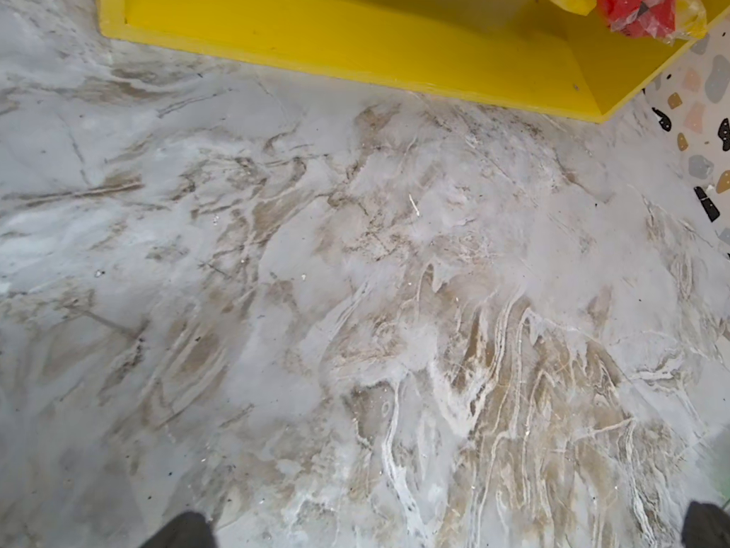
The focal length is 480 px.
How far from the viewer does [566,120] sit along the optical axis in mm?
519

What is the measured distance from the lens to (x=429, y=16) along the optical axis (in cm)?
46.0

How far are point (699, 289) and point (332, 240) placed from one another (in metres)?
0.455

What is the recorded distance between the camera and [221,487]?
250 mm

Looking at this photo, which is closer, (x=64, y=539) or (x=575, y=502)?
(x=64, y=539)

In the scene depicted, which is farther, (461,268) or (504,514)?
(461,268)

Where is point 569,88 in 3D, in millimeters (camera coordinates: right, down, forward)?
(243, -205, 529)

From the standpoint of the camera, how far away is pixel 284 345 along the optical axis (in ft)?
0.948

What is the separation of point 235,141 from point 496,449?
0.258 m

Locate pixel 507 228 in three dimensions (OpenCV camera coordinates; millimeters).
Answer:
(127, -37, 405)

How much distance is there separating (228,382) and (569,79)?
49.5 centimetres

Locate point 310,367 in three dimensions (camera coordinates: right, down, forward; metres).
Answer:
(-0.029, 0.051, 0.290)

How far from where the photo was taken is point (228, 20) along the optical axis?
1.151ft

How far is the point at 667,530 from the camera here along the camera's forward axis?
34.8 cm

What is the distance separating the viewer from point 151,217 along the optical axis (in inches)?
11.39

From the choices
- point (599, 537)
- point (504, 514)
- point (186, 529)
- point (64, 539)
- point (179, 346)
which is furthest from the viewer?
point (599, 537)

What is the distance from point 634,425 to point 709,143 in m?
0.493

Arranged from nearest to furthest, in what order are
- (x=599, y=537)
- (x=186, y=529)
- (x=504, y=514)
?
(x=186, y=529), (x=504, y=514), (x=599, y=537)

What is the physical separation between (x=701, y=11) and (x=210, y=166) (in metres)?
0.410

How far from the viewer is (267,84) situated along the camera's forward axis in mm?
359

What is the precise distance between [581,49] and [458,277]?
0.384 meters

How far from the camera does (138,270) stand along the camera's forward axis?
27.5 centimetres

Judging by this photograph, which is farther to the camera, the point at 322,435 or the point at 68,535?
the point at 322,435
